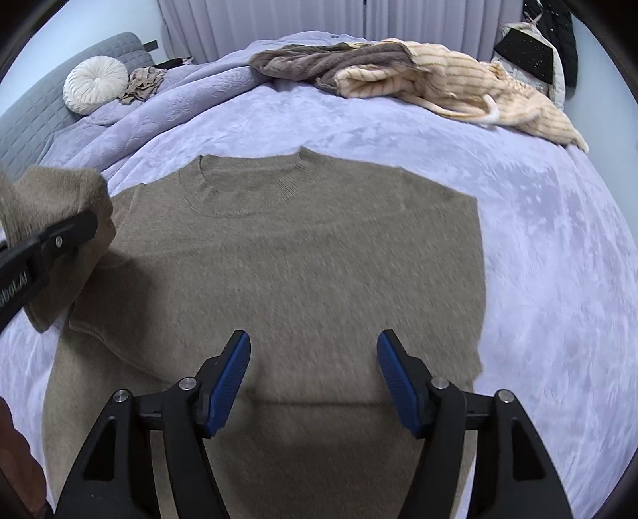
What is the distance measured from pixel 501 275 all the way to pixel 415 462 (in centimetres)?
16.3

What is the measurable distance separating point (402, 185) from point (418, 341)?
0.466 ft

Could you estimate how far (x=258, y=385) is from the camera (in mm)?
144

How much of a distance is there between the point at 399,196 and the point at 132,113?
550 millimetres

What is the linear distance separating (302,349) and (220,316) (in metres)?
0.07

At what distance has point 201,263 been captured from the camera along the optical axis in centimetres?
19.8

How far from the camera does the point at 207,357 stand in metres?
0.16

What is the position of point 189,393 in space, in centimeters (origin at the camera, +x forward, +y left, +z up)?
(6.8, 4.1, -4.0)

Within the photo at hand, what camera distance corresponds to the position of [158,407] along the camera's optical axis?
6.4 centimetres

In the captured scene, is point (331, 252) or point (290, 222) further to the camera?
point (290, 222)

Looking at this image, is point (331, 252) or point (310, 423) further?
point (331, 252)

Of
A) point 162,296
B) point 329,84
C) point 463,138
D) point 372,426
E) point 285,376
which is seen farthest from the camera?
point 329,84

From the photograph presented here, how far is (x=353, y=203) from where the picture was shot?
0.21 meters

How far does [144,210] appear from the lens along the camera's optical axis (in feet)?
0.80

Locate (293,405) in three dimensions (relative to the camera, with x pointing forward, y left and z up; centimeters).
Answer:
(13.6, 1.2, -8.2)

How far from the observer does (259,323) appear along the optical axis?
16.7 centimetres

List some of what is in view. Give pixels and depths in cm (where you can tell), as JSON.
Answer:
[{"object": "olive-brown knitted sweater", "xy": [302, 255], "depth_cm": 18.9}, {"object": "lavender plush bedspread", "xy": [538, 248]}]

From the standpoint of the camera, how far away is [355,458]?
0.11 meters
